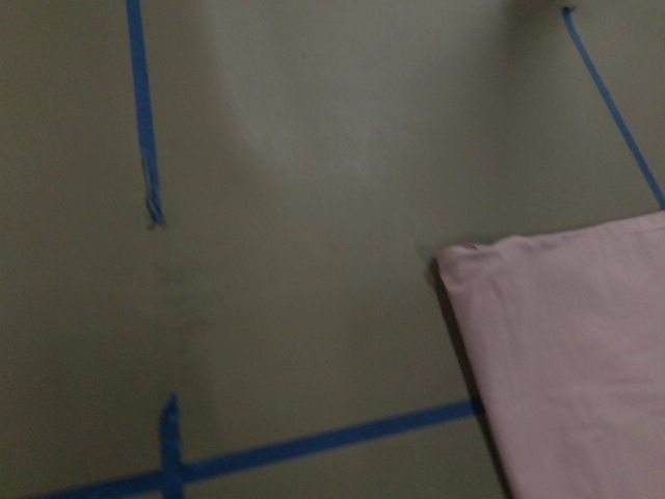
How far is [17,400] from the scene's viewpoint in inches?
9.57

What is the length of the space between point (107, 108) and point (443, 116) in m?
0.24

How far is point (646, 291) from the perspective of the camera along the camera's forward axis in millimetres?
357

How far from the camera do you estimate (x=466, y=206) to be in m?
0.35

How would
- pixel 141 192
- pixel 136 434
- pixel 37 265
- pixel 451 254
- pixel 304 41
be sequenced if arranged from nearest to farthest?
pixel 136 434
pixel 37 265
pixel 141 192
pixel 451 254
pixel 304 41

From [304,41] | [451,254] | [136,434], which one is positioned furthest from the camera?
[304,41]

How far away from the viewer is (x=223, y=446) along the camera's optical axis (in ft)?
0.84

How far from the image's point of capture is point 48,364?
0.829ft

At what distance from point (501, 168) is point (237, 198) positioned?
0.670 feet

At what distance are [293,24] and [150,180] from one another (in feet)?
0.59

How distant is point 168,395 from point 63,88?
215mm

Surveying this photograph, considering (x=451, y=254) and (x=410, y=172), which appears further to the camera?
(x=410, y=172)

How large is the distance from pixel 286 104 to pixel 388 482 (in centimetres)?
26.0

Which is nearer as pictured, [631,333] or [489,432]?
[489,432]

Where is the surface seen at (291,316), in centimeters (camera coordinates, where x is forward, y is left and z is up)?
(29.1, 2.5, -3.9)

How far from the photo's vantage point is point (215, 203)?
310mm

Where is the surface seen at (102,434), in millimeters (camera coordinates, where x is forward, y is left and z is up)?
(246, 117, -93)

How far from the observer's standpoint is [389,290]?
12.29 inches

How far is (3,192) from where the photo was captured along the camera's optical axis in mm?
284

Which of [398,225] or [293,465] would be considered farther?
[398,225]

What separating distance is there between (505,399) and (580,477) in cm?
6.3

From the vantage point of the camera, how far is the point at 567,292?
1.123 ft

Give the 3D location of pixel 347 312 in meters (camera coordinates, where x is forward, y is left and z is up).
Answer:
(0.300, -0.009, -0.037)
